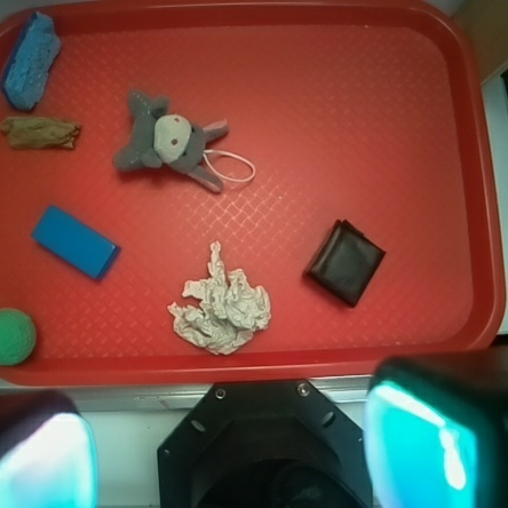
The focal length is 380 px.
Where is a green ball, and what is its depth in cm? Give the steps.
Position in the image: (6, 336)
Edge pixels: (6, 308), (6, 365)
Apparent size = 365 − 308 = 57 px
True size ≈ 4.0 cm
Distance = focal length × true size ÷ apparent size = 380 × 4.0 ÷ 57 = 26.7 cm
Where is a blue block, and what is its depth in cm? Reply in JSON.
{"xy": [76, 240], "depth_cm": 27.9}
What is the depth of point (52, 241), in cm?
28.0
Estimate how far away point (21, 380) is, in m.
0.27
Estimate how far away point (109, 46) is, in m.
0.30
